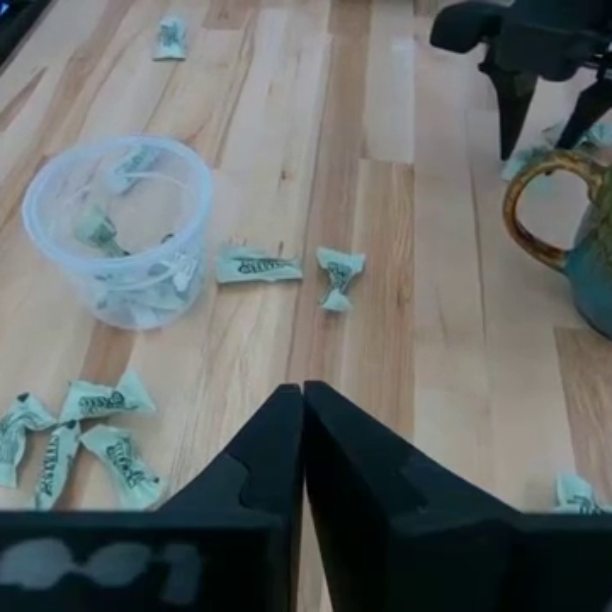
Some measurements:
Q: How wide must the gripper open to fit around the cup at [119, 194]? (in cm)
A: around 9.4 cm
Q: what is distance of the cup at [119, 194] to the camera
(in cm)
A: around 35.9 cm
